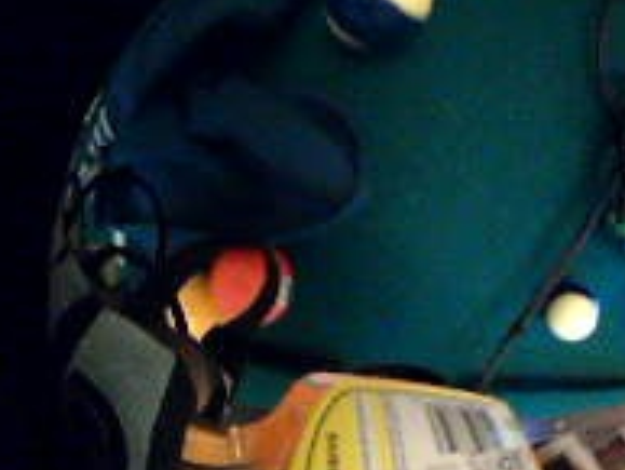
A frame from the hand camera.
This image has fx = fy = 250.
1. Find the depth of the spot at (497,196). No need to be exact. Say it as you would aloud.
Fourteen centimetres.
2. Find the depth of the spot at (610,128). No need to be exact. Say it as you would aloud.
Nine centimetres.
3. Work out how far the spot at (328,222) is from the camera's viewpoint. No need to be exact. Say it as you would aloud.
Eighteen centimetres.
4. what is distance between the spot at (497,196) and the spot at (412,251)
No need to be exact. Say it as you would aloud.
Eight centimetres.
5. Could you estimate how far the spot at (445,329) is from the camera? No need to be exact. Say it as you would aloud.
Eighteen centimetres.
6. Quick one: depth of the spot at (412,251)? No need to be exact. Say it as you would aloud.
Seventeen centimetres.
